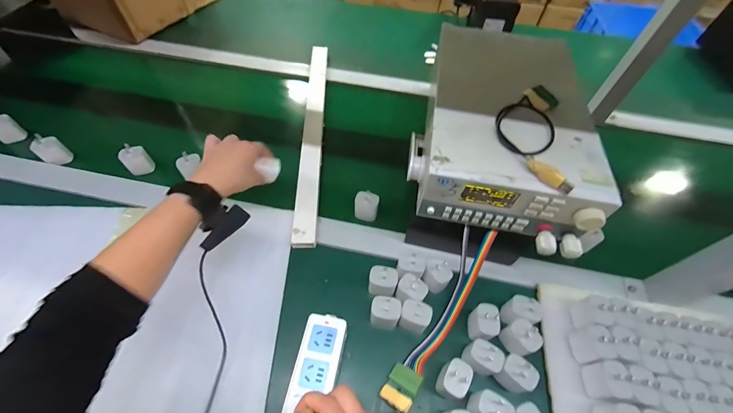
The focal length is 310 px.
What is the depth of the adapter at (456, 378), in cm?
39.6
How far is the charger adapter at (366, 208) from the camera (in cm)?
55.6
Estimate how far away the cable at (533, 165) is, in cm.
40.0
